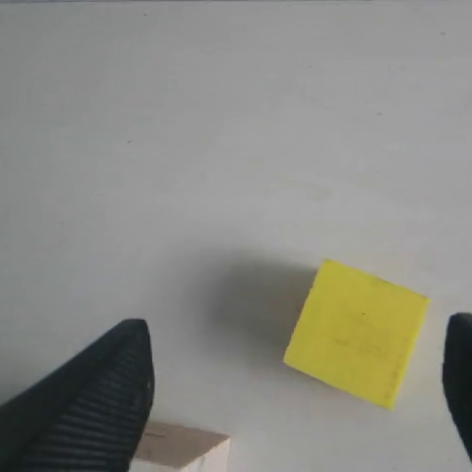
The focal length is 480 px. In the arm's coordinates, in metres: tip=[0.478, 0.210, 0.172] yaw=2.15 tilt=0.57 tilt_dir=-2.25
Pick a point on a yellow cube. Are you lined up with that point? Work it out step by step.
Yellow cube: at (354, 338)
Where the gripper would land: (341, 329)
Error right in the image: about 0.007 m
Error up in the image: about -0.004 m
Image right, in the arm's axes = (cos(yaw), sin(yaw)) = (cos(2.15), sin(2.15)) = (-0.547, 0.837)
Image up, in the arm's axes = (-sin(yaw), cos(yaw)) = (-0.837, -0.547)
Move = error right * image right + error up * image up = 0.007 * (-0.547, 0.837) + (-0.004) * (-0.837, -0.547) = (0.000, 0.008) m
New position = tip + move = (0.478, 0.210) + (0.000, 0.008) = (0.478, 0.218) m
Length of the move = sqrt(0.000^2 + 0.008^2) = 0.008 m
Lined up (within 0.02 m)? 0.008 < 0.02, so yes
